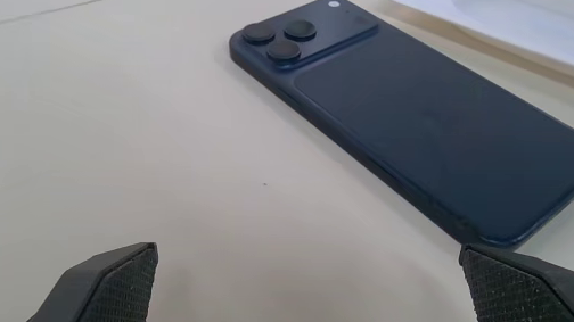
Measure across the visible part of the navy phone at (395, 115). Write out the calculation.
Real span ≈ 15.7 cm
Endpoints: (244, 28), (560, 210)
Apparent span = √((560 − 244)² + (210 − 28)²) = 365 px
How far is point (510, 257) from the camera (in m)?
0.085
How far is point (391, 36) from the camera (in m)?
0.220
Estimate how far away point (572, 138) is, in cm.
17.7
